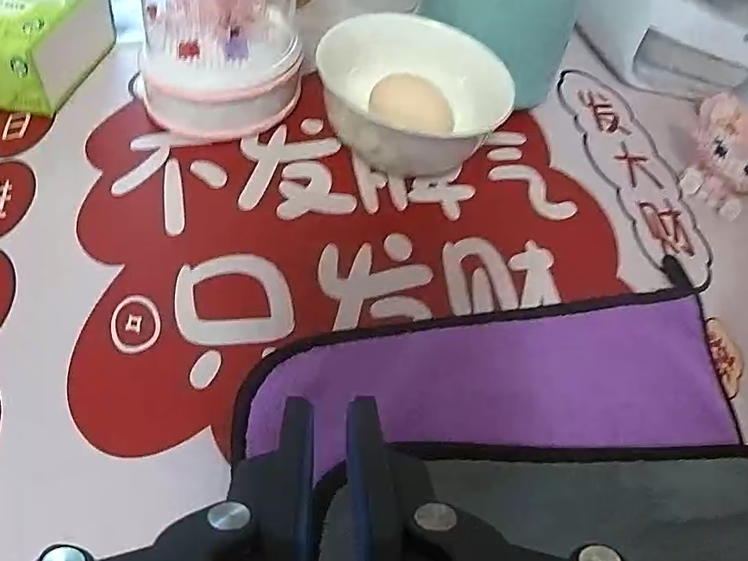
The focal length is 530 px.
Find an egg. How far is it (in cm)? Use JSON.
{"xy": [413, 93], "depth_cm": 28.6}
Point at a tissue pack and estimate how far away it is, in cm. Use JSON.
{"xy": [13, 40], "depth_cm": 27.0}
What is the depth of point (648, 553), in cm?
19.5
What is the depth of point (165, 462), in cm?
21.7
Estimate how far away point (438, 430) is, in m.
0.230
